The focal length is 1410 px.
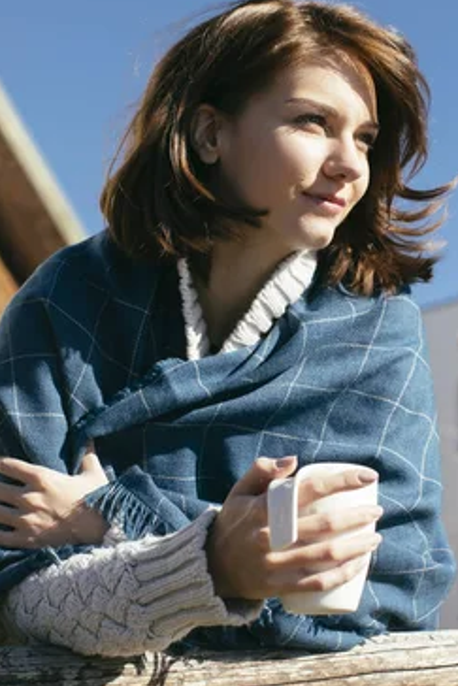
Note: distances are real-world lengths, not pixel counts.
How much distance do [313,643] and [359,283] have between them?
0.71 metres

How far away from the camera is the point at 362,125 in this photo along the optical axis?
2503 mm

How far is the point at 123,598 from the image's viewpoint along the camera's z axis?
196 cm

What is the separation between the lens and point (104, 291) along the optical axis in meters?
2.47

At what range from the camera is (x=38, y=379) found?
7.60 ft

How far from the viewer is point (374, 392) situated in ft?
7.83

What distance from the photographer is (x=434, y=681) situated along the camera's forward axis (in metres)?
2.22

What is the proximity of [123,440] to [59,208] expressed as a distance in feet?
18.9

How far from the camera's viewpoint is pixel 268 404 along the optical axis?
2.31 meters

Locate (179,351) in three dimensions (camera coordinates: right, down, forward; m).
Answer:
(-0.08, 0.01, 2.42)

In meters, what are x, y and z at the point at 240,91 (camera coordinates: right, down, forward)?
(0.02, -0.46, 2.55)

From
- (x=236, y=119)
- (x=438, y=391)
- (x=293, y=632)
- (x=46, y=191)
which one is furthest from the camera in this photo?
(x=438, y=391)

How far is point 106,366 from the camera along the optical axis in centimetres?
241

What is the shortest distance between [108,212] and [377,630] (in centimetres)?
91

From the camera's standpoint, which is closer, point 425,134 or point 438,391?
point 425,134

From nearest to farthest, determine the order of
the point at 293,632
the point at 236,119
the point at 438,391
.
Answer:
the point at 293,632 → the point at 236,119 → the point at 438,391

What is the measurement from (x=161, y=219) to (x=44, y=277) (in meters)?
0.23

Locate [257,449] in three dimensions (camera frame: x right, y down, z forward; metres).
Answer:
(0.05, 0.17, 2.30)

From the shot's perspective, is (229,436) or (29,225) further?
(29,225)

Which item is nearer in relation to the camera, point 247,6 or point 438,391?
point 247,6

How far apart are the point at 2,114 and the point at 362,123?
5.43 m

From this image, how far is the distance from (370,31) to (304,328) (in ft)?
1.93

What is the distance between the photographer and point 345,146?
245cm
